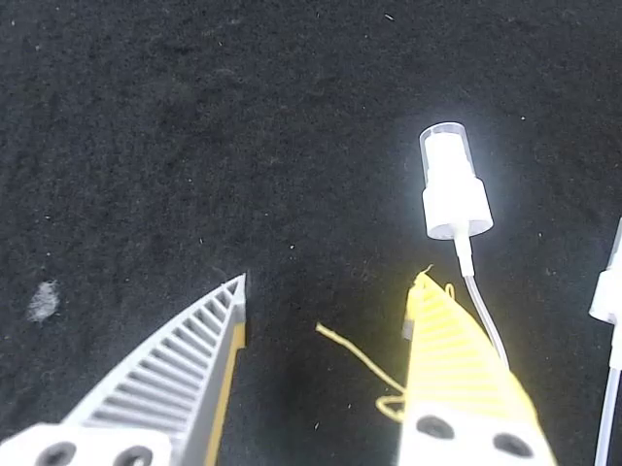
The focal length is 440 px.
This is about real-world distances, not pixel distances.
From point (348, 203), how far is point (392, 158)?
0.027 m

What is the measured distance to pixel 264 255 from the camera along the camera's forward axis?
0.525 ft

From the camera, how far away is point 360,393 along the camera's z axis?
15.0 cm

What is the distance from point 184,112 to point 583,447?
189mm

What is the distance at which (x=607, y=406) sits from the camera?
0.158 m

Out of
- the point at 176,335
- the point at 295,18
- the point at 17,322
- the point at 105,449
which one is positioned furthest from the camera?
the point at 295,18

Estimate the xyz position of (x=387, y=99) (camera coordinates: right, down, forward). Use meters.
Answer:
(0.037, -0.053, 0.187)

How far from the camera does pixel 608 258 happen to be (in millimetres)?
176

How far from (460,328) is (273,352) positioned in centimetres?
6.7

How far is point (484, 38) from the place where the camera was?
20.3cm

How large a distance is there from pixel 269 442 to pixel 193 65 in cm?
14.3

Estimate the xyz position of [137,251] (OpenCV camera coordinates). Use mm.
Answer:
(-56, 9, 155)

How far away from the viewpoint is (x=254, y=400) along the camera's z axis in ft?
0.477

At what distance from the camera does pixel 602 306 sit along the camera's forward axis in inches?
6.55

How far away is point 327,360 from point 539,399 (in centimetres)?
7.7

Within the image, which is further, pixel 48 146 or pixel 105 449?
pixel 48 146

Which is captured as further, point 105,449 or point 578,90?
point 578,90

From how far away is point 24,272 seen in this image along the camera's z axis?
148 mm

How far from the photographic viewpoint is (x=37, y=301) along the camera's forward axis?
0.479 feet

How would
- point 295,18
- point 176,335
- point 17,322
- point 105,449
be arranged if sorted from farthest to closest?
point 295,18, point 17,322, point 176,335, point 105,449

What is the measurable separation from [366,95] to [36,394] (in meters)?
0.161

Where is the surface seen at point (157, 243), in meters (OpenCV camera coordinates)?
(-0.050, 0.006, 0.156)
